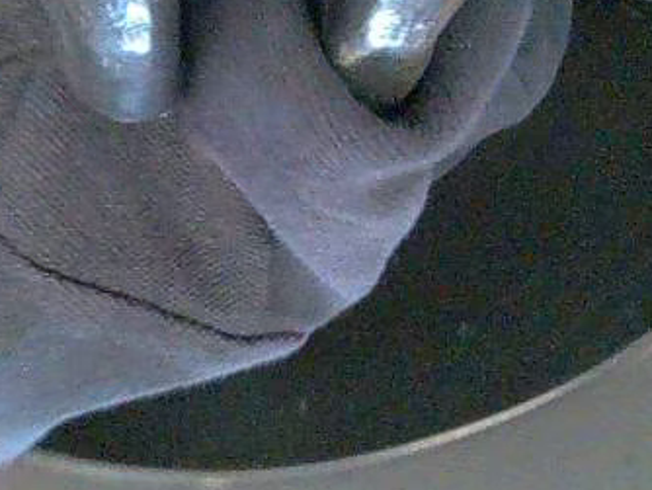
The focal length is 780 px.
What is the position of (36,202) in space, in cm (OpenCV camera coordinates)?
(-4.2, -0.6, 10.8)

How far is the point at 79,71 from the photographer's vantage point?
0.07m

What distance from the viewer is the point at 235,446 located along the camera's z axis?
0.32 m

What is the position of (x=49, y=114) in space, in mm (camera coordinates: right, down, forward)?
(-39, -18, 104)

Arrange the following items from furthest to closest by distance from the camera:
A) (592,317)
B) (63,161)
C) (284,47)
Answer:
(592,317) > (63,161) > (284,47)

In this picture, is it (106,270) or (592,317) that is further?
(592,317)

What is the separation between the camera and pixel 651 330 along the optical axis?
0.29 m

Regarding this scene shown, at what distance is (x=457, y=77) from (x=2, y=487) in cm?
34.2

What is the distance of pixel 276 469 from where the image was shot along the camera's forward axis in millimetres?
322

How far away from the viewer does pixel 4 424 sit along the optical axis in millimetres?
129

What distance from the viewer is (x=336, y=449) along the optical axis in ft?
1.08

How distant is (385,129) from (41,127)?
5.4cm

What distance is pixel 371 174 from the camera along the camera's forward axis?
81 mm

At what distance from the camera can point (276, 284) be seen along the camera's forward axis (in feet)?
0.39

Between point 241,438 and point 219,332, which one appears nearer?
point 219,332

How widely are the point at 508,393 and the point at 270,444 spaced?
0.10 metres

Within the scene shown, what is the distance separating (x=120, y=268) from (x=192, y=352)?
0.057 feet

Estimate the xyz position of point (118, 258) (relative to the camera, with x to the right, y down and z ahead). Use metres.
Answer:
(-0.031, 0.002, 0.112)

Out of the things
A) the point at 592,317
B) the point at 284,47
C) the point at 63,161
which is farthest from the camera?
the point at 592,317

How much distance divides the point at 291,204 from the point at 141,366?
0.136 feet

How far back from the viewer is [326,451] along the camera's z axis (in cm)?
32.8
